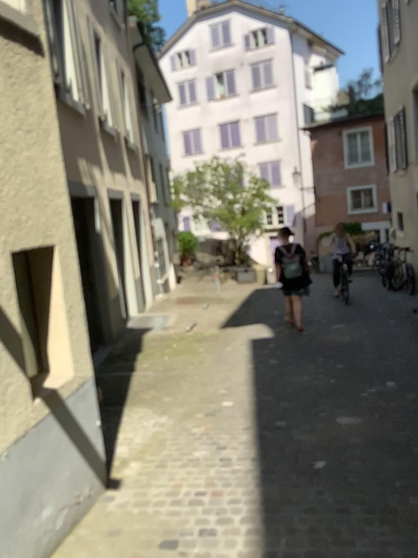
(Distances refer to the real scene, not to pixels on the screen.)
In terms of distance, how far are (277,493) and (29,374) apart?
1.51 meters

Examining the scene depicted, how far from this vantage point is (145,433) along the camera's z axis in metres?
4.33

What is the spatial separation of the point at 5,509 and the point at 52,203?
1558mm

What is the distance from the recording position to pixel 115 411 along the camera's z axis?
12.1 feet

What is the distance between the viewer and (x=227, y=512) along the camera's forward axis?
9.64 ft

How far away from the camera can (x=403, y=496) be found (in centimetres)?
296

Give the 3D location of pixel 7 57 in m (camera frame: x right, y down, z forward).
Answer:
(-0.98, -1.08, 2.68)

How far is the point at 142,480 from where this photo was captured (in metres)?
3.45

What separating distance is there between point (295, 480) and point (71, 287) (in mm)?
1733

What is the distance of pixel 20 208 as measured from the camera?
2.71 m

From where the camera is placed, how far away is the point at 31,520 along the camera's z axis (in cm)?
256

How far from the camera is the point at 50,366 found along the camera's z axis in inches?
120

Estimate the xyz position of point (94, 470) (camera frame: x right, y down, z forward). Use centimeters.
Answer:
(-68, 114, 331)

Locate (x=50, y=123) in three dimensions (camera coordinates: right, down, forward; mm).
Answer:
(-885, -862, 3054)

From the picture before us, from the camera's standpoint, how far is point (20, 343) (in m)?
2.61

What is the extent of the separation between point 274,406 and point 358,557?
7.32 feet
